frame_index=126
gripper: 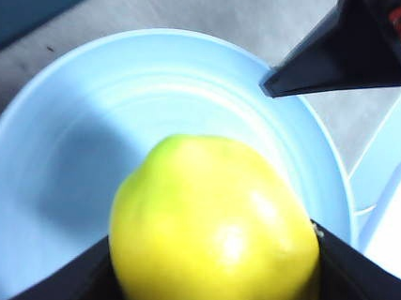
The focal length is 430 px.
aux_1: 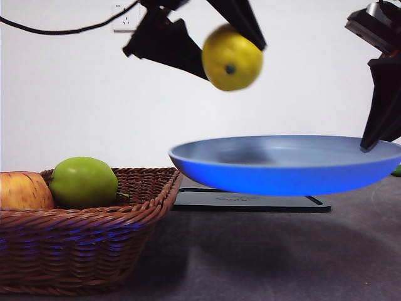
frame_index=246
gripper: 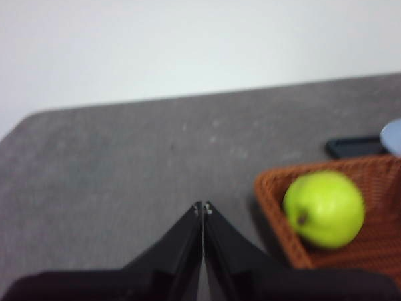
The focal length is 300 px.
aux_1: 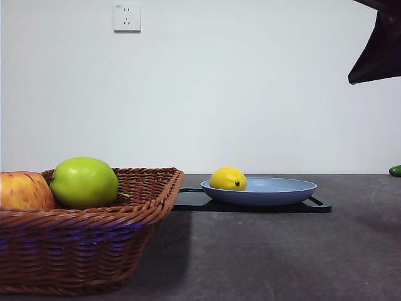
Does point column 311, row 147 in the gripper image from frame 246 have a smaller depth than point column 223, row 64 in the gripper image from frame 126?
No
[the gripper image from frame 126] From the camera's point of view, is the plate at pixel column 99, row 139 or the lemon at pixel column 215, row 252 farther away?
The plate
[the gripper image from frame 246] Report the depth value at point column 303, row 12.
72.7 centimetres
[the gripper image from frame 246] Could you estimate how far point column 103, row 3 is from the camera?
65.6 centimetres
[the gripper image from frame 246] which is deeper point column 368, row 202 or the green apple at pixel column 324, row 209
Point column 368, row 202
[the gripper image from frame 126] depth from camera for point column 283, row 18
43.3 centimetres
